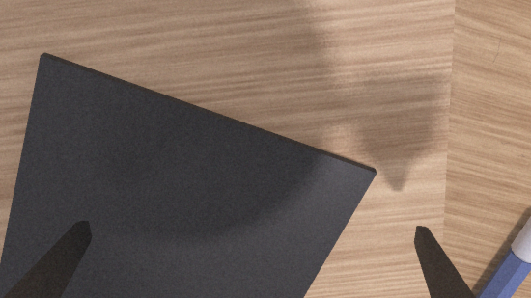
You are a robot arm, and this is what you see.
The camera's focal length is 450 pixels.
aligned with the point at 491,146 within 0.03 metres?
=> No.
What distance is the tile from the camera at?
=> 0.137 metres.
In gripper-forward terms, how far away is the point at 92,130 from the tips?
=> 0.013 metres.
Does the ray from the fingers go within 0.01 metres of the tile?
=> No.
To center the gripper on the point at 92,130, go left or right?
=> Left.
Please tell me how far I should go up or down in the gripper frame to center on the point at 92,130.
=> 0.024 metres up.
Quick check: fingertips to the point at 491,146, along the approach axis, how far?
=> 0.019 metres.
